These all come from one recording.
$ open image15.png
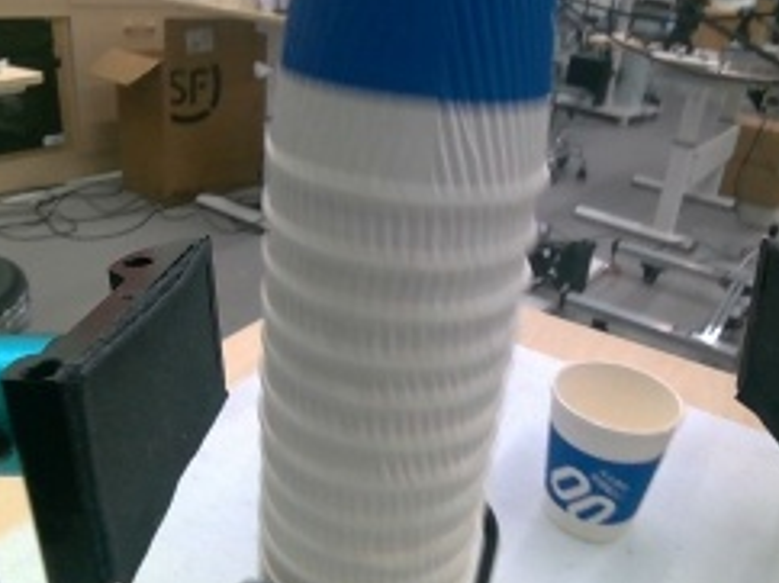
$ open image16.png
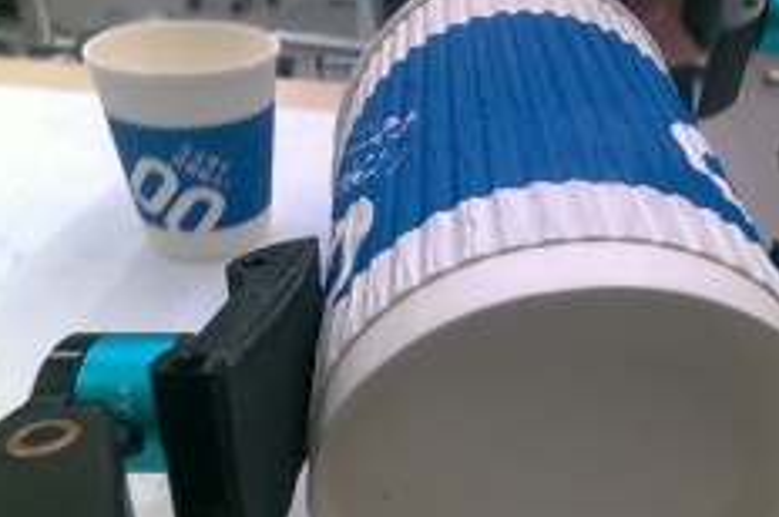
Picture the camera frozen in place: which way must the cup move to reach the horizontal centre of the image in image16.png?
right
